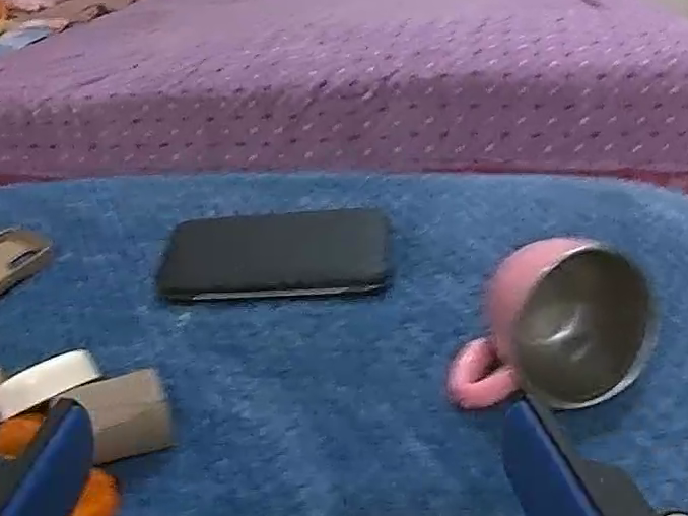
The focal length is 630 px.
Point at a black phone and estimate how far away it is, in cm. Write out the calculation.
Location: (305, 254)
Edges: (161, 262), (389, 250)
Apparent size = √((389 - 161)² + (262 - 250)²) = 228 px
Physical size ≈ 15.3 cm
Distance from the camera = focal length · physical size / apparent size = 630 · 15.3 / 228 = 42.3 cm
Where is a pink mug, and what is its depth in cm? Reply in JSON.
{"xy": [565, 304], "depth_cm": 29.0}
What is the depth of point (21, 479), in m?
0.087
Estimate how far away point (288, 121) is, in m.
1.045
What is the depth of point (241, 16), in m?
1.489
